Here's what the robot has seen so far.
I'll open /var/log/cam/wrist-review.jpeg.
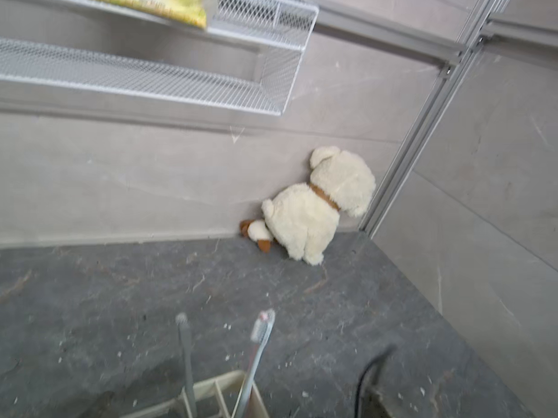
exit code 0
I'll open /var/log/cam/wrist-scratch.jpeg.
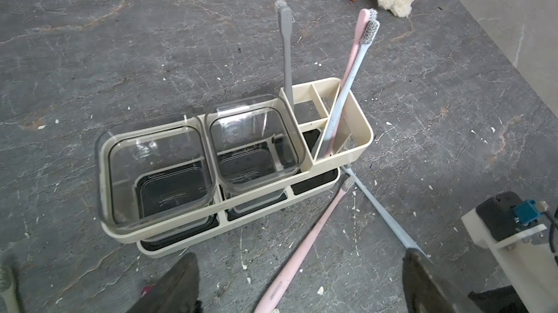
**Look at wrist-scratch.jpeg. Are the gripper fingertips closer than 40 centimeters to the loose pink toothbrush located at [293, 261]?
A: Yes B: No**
A

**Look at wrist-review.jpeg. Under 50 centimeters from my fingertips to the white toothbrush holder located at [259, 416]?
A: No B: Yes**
B

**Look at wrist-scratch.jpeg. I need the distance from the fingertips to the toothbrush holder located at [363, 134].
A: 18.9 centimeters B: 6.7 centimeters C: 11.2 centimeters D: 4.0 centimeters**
A

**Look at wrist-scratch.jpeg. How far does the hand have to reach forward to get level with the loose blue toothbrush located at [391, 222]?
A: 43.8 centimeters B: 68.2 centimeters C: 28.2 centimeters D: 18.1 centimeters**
D

